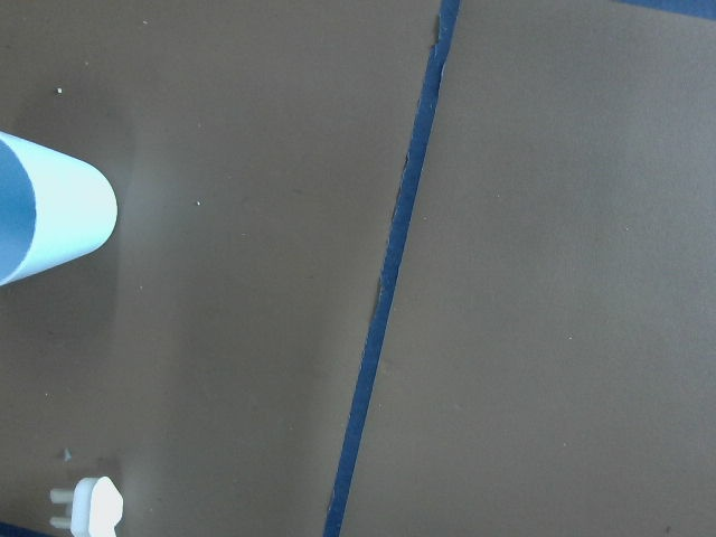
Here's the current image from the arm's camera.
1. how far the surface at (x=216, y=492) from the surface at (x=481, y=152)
10.3 inches
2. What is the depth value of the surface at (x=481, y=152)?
11.4 inches
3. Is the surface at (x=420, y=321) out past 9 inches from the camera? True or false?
true
